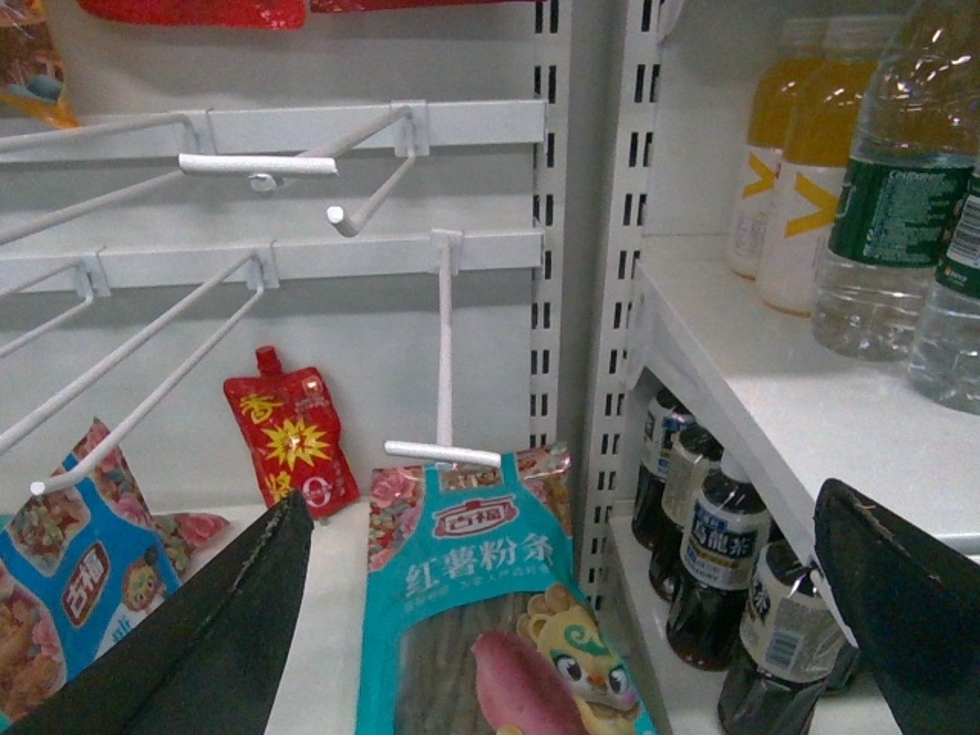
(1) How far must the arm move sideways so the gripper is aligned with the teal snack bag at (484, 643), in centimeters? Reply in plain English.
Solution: I'd say 2.2 centimetres left.
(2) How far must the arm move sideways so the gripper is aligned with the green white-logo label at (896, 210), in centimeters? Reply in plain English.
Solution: I'd say 20.1 centimetres right.
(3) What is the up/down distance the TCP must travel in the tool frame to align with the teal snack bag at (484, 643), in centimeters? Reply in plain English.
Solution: Offset is 29.6 centimetres down.
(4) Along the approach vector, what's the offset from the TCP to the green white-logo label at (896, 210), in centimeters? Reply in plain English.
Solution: 25.2 centimetres forward.
